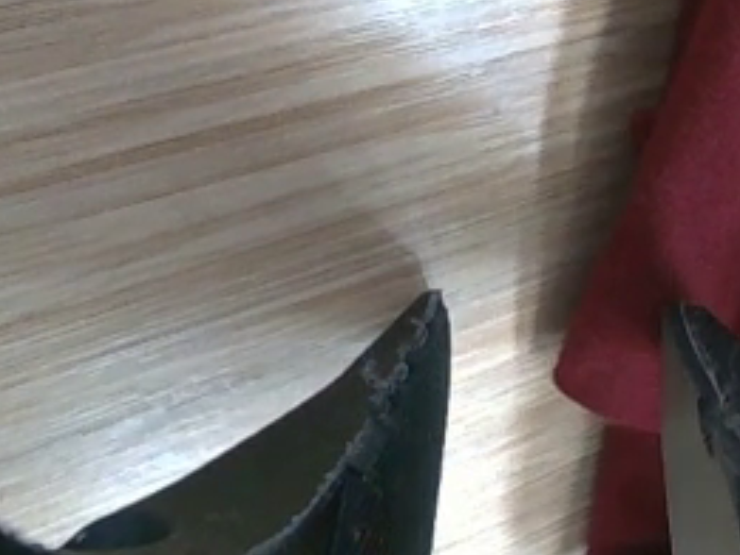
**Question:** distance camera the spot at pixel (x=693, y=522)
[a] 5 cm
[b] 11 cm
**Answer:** [b] 11 cm

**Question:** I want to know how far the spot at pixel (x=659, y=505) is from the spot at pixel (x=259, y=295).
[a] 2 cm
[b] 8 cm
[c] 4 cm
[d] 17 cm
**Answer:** [b] 8 cm

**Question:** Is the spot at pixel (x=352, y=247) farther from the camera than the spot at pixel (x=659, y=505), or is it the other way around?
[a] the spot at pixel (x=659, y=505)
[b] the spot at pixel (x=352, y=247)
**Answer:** [a] the spot at pixel (x=659, y=505)

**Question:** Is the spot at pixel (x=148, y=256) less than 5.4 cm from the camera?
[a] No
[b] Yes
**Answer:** [a] No

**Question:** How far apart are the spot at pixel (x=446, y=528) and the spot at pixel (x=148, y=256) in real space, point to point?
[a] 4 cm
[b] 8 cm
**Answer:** [b] 8 cm

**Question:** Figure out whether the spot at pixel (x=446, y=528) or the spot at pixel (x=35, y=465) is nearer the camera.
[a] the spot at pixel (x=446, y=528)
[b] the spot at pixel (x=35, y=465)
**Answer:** [b] the spot at pixel (x=35, y=465)

